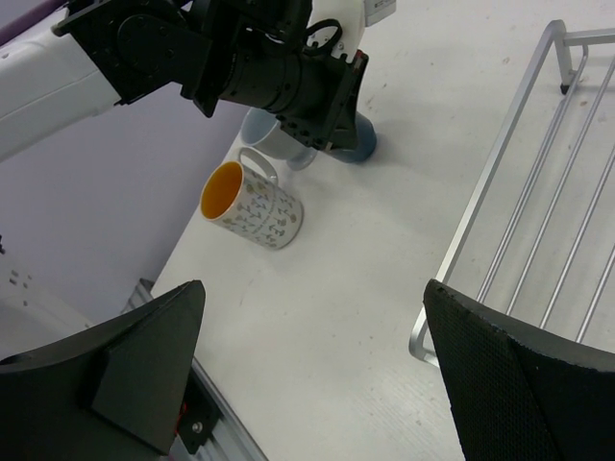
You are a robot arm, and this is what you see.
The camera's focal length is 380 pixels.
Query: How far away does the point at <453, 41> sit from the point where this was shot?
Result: 488 millimetres.
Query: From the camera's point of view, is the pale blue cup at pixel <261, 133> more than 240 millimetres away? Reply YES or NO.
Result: YES.
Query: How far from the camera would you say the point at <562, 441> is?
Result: 66 millimetres.
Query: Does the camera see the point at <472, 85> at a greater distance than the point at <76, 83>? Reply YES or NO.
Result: YES.
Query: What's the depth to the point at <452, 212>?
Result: 404 millimetres.
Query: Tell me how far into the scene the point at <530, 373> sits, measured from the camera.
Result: 74 millimetres.
